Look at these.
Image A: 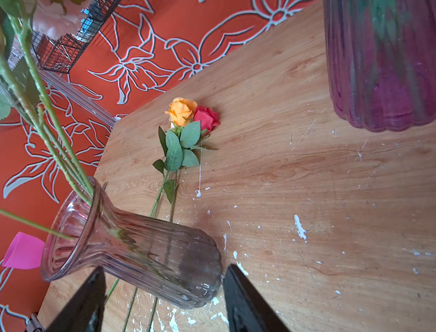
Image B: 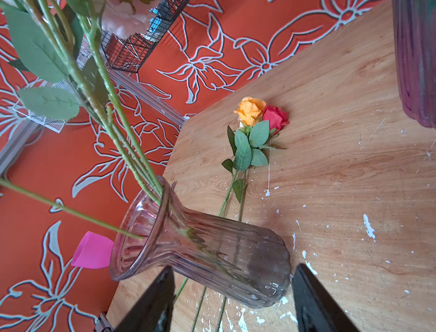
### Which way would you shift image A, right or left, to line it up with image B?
right

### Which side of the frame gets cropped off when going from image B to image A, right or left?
left

